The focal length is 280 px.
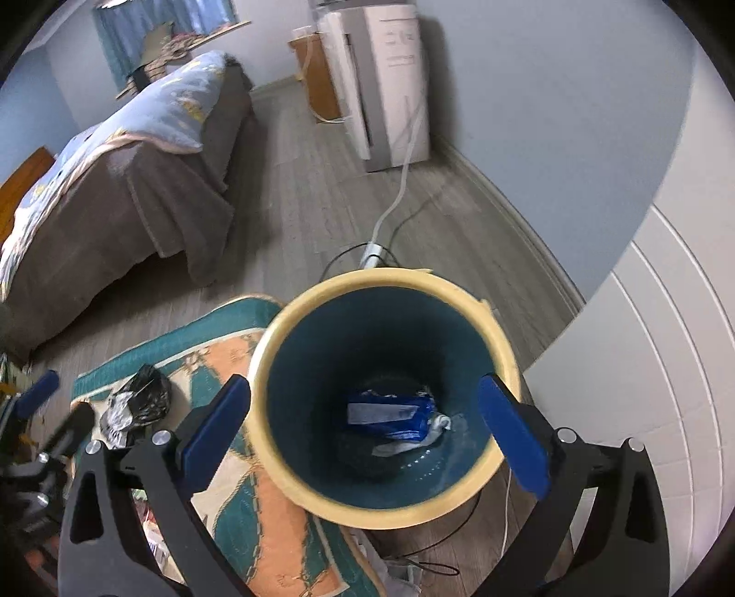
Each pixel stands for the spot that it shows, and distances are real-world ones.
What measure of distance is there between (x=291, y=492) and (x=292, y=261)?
60.4 centimetres

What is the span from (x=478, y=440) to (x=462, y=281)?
41.5 centimetres

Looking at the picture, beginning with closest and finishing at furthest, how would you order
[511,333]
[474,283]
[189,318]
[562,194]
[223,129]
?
[562,194] → [511,333] → [474,283] → [189,318] → [223,129]

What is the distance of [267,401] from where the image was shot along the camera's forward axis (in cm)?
25.6

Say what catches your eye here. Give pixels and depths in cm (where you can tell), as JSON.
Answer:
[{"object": "white panelled door", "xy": [666, 368]}, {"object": "white paper wad", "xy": [442, 421], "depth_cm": 41.3}, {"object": "blue snack wrapper", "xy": [389, 413], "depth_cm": 42.1}, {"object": "white appliance", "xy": [389, 79], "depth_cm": 62.1}, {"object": "bed", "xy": [110, 174]}]

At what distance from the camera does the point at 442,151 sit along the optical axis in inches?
33.24

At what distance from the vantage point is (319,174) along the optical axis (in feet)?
3.093

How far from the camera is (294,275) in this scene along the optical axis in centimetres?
69.2

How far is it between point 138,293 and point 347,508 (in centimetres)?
103.2

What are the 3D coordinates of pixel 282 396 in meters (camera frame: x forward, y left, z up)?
(0.289, 0.089, -0.105)

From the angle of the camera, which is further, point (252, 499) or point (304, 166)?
point (304, 166)

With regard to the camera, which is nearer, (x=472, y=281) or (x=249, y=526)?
(x=249, y=526)

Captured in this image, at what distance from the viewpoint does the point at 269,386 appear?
266 mm

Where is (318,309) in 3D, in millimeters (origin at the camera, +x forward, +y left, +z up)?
(309, 50, -10)

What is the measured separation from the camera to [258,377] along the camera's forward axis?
260 mm

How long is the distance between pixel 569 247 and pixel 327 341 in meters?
0.486

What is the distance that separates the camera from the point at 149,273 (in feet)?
2.748

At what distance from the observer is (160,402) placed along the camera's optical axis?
253 millimetres
